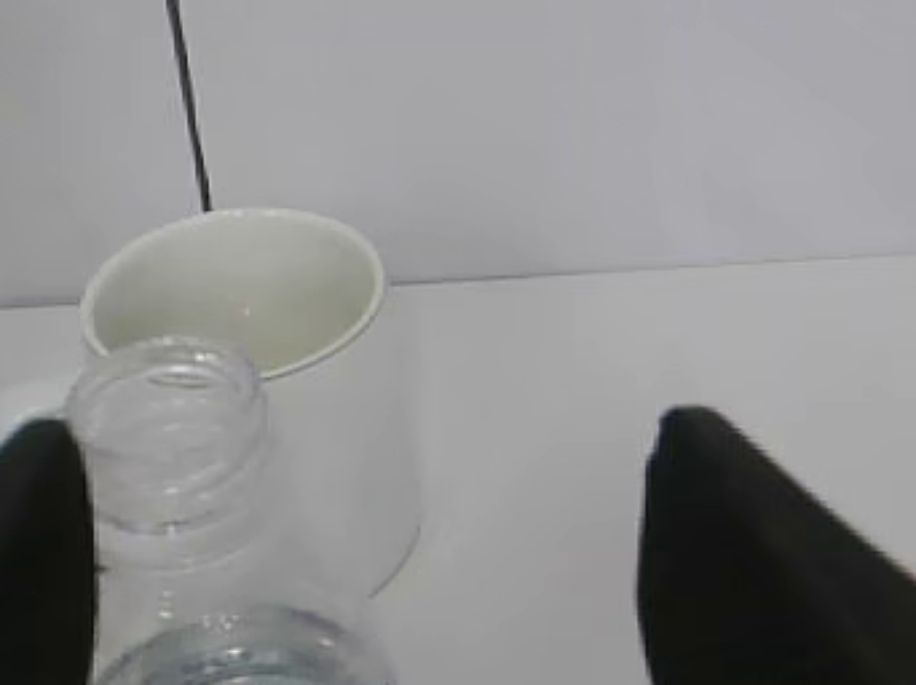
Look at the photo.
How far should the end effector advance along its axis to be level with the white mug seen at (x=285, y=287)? 0.244 meters
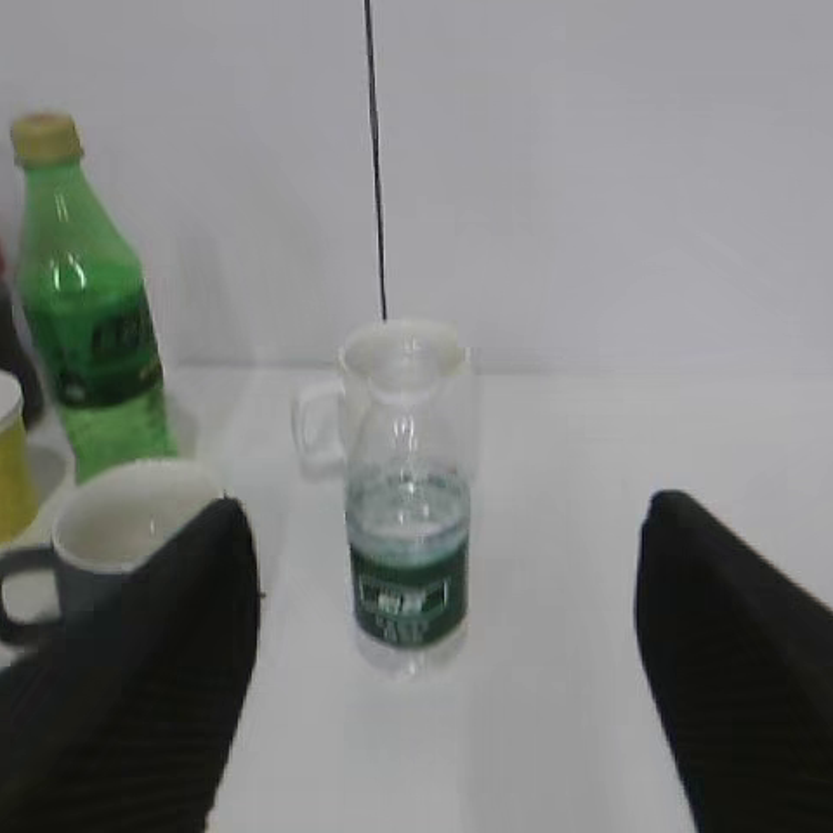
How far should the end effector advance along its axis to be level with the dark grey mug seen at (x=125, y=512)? 0.254 meters
